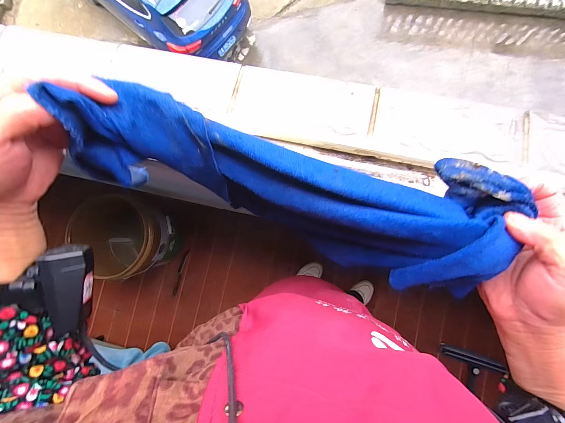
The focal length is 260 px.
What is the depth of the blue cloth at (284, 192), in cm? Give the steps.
Opposite edges: (29, 94), (536, 212)
Physical span ≈ 43.5 cm
Span in pixels = √((536 − 29)² + (212 − 94)²) = 521 px
Distance from the camera = focal length × physical span / span in pixels = 260 × 43.5 / 521 = 21.7 cm
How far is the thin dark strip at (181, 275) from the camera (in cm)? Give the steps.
Opposite edges: (187, 249), (173, 296)
Physical span ≈ 23.8 cm
Span in pixels = √((187 − 173)² + (296 − 249)²) = 49 px
Distance from the camera = focal length × physical span / span in pixels = 260 × 23.8 / 49 = 126.3 cm
